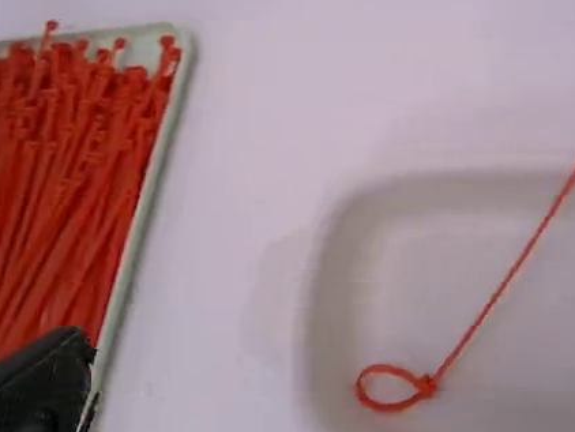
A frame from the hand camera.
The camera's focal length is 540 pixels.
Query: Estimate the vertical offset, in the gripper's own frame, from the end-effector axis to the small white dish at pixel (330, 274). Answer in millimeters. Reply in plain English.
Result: You'd move 92mm down.
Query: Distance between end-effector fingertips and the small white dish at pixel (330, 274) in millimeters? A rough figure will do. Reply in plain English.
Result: approx 167mm
